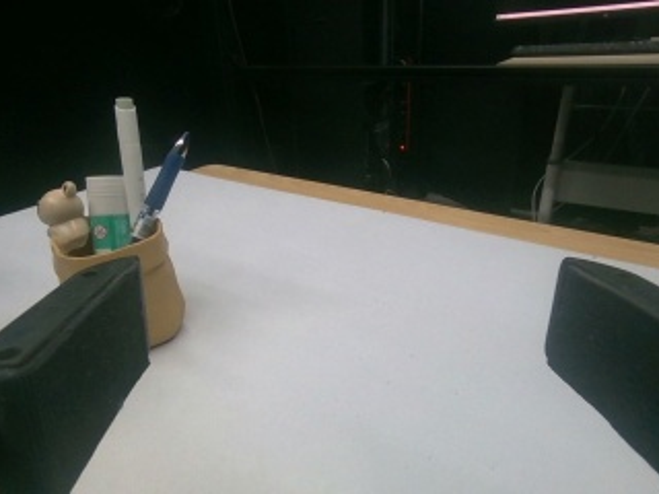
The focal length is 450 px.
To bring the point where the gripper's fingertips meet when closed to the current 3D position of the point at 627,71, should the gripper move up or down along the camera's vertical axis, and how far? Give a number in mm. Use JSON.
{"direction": "up", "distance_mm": 364}

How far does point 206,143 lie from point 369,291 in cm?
132.9

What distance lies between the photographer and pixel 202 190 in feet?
1.95

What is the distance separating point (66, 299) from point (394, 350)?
0.24m

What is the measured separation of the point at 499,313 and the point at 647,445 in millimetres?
255

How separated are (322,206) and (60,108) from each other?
97.4 cm

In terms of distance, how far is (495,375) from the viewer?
0.26 m

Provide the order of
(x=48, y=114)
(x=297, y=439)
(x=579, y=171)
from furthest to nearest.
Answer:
(x=579, y=171), (x=48, y=114), (x=297, y=439)

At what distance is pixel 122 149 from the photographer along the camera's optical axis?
281 millimetres

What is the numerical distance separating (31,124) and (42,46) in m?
0.20

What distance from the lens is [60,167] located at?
1147 mm

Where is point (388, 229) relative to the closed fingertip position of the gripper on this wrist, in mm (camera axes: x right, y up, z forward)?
(58, 24, 343)

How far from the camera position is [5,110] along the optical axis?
1.01 metres

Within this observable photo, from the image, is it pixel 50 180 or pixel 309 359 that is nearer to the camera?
pixel 309 359

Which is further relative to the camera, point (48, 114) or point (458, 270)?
point (48, 114)

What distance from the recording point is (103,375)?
2.76 inches

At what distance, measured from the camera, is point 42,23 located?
1048 mm

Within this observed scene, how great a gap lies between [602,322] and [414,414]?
176mm

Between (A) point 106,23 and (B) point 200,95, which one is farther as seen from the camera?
(B) point 200,95

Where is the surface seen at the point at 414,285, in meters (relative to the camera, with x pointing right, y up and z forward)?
(0.066, -0.030, 0.356)

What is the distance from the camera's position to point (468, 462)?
21.1cm

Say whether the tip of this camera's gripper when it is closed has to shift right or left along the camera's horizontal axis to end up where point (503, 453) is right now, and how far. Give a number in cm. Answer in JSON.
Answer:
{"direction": "right", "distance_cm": 8.0}

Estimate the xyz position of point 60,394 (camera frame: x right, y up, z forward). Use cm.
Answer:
(-3.7, -2.0, 5.9)

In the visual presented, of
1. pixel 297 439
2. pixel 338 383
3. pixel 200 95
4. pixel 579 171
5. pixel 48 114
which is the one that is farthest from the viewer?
pixel 579 171

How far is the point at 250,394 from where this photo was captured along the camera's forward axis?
252 millimetres

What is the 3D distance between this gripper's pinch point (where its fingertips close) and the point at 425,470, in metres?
0.14

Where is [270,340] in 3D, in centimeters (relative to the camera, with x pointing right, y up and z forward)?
(-4.0, -6.3, 29.7)
